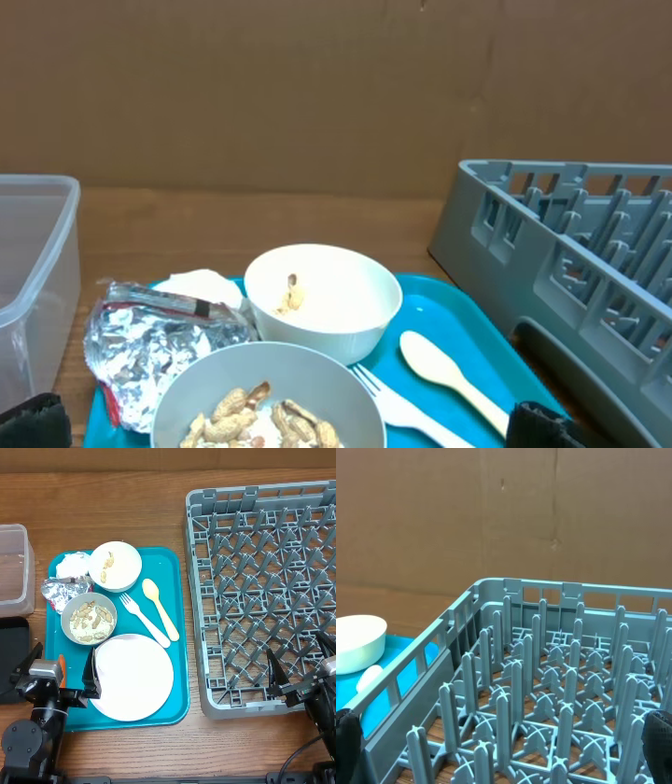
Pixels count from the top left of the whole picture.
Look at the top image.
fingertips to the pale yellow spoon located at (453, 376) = 26.6 centimeters
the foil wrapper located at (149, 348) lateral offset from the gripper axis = 8.7 centimeters left
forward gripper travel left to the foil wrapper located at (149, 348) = 16.4 centimeters
